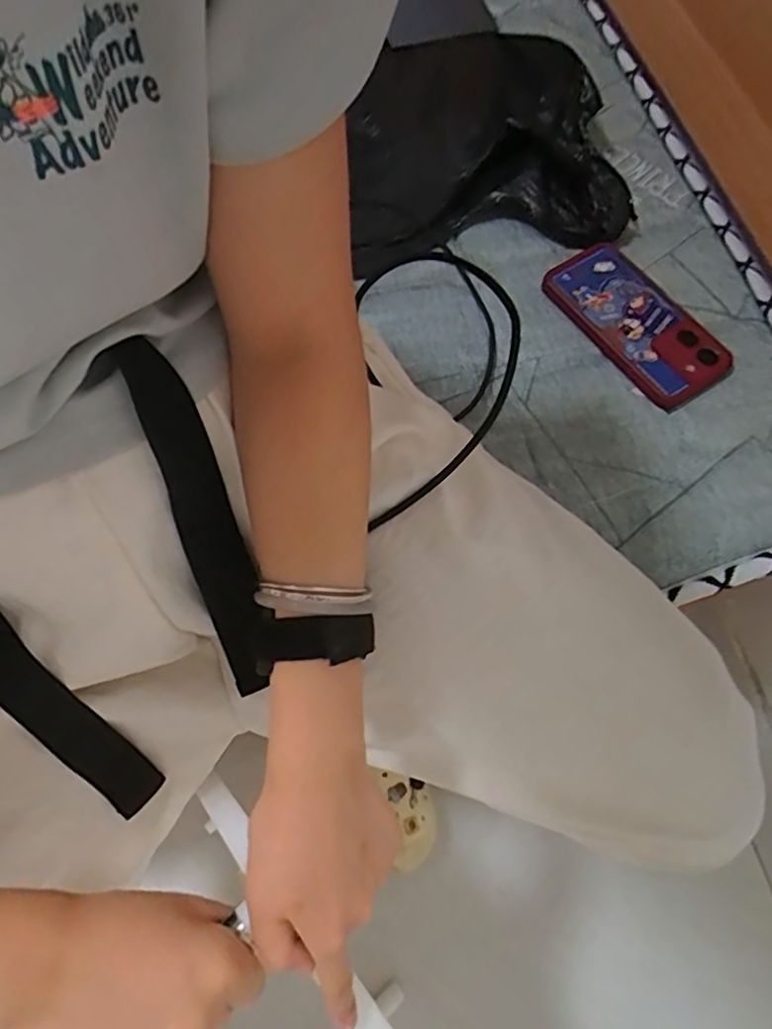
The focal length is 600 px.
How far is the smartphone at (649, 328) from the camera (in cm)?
52.1
